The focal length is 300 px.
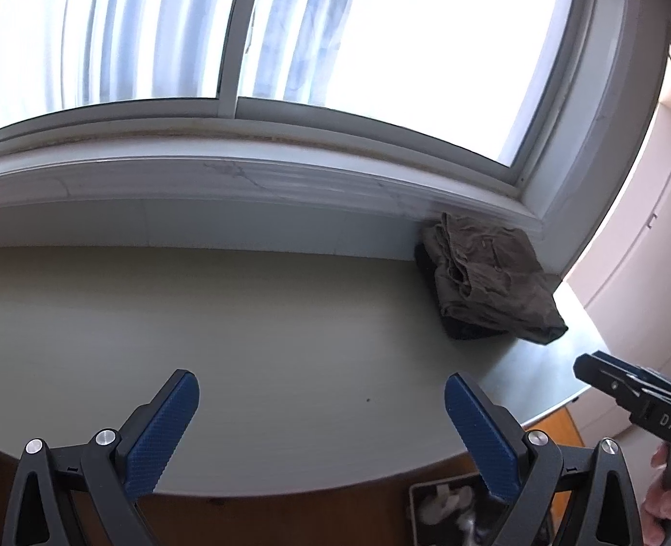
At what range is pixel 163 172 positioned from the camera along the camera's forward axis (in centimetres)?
39.8

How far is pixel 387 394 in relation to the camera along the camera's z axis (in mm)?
401

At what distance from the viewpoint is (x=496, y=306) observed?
16.87 inches

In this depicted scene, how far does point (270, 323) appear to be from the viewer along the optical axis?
1.463 ft

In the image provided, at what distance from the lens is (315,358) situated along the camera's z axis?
41.9 centimetres

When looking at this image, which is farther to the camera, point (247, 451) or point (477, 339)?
point (477, 339)

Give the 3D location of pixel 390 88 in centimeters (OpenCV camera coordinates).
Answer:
(12.2, -38.6, 53.3)

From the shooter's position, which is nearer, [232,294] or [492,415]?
[492,415]

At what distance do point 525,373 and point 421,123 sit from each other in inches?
22.82

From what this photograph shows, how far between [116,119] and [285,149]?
0.347m

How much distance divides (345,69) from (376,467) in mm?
671

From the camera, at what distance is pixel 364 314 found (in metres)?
0.509

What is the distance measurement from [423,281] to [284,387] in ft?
1.255

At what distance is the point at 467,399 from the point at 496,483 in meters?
0.034

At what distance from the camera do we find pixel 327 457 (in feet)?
1.035

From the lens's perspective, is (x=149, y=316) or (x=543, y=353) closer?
(x=149, y=316)

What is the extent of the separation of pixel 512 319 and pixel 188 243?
0.602 m

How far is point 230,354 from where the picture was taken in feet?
1.265

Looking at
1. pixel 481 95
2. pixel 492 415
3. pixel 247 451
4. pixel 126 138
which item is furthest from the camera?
pixel 481 95

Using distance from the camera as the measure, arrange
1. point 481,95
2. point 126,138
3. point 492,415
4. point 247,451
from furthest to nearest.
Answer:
1. point 481,95
2. point 126,138
3. point 247,451
4. point 492,415

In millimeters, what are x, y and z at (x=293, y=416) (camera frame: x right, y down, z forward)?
(-52, 182, 344)

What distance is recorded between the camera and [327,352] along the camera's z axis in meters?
0.430

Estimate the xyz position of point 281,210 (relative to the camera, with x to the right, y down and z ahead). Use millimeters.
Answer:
(-95, -112, 516)
